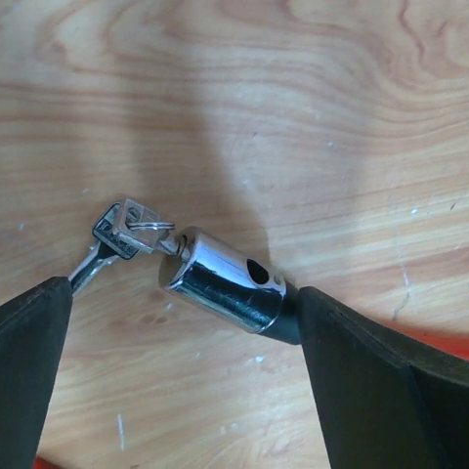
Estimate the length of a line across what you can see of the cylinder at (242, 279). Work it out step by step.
Real size: about 2.3 cm
Endpoints: (222, 317), (253, 259)
Size in the image = sqrt((253 - 222)^2 + (317 - 259)^2) = 66 px
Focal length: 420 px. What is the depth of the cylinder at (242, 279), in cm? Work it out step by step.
Depth = focal length * real size / size in the image = 420 * 2.3 / 66 = 14.6 cm
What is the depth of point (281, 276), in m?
0.16
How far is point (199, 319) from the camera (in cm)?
17.4
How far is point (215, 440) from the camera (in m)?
0.20
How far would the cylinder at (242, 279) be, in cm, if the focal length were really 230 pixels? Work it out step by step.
Depth = focal length * real size / size in the image = 230 * 2.3 / 66 = 8.0 cm
